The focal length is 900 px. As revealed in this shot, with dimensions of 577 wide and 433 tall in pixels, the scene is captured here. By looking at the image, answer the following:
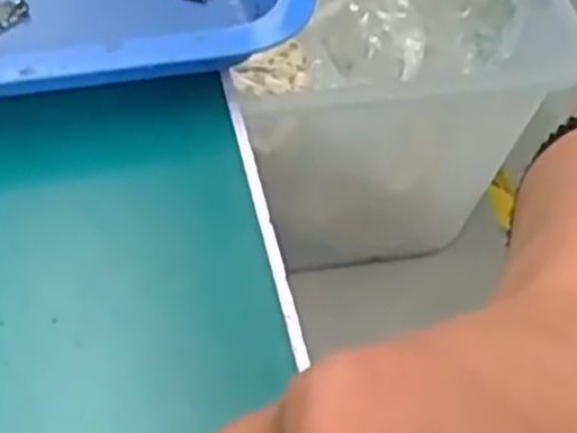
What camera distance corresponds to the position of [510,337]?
0.127 meters

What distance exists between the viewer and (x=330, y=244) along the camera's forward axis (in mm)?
1207

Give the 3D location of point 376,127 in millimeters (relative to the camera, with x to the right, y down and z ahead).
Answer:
(97, -99, 1005)

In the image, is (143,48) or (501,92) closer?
(143,48)

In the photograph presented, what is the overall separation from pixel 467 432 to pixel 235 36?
0.311 m

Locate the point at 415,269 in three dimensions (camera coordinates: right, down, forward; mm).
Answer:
(176, 73, 1264)

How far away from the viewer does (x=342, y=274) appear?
123.9cm

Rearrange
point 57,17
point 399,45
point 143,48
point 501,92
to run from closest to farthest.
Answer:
point 143,48 < point 57,17 < point 501,92 < point 399,45

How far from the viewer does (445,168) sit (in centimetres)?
110.5

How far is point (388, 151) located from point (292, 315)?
0.713 metres

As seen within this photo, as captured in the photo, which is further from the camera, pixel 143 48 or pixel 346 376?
pixel 143 48

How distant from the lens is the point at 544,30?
1030mm

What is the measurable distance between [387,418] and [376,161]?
97.2 cm

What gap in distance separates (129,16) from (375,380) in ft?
1.233

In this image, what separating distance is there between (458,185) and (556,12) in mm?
237

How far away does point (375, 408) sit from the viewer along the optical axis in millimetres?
109

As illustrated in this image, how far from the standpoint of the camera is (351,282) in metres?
1.234

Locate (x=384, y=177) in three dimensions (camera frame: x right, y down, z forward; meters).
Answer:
(0.116, -0.048, 1.104)

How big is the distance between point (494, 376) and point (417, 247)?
3.751ft

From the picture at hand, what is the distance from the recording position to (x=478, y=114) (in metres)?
1.004

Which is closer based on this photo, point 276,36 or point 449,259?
point 276,36

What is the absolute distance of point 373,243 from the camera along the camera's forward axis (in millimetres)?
1228

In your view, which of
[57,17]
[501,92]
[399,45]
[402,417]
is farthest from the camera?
[399,45]
